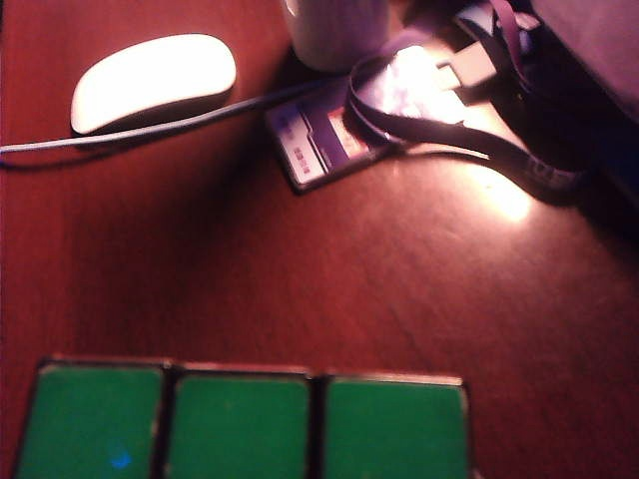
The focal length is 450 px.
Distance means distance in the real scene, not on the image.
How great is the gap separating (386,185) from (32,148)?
0.233 m

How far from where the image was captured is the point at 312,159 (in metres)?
0.260

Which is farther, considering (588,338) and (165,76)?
(165,76)

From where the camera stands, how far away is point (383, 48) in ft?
0.929

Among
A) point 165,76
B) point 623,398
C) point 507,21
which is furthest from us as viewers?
point 165,76

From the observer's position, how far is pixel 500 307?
0.682 ft

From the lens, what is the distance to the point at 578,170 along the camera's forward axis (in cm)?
22.7

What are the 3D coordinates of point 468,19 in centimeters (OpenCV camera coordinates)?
(8.9, -13.6, 28.3)

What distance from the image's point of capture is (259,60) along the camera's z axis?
310 mm

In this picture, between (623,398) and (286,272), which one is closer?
(623,398)

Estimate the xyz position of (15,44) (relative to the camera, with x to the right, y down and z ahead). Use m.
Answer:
(-0.251, -0.157, 0.367)

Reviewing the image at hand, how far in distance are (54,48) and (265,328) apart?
295 millimetres

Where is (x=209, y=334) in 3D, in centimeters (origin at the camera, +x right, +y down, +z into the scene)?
(-5.7, 4.8, 22.5)

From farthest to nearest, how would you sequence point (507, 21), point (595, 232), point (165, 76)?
point (165, 76), point (507, 21), point (595, 232)

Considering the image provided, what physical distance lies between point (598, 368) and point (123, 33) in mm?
376

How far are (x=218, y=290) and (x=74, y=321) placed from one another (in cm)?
7.9

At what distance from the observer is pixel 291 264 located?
235 mm

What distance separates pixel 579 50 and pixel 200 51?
226 millimetres

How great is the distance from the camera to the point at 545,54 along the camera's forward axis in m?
0.249

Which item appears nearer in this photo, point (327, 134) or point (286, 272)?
point (286, 272)

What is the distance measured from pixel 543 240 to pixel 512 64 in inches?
4.00

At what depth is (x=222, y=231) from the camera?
25.2 centimetres

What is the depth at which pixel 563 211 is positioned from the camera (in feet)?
0.735
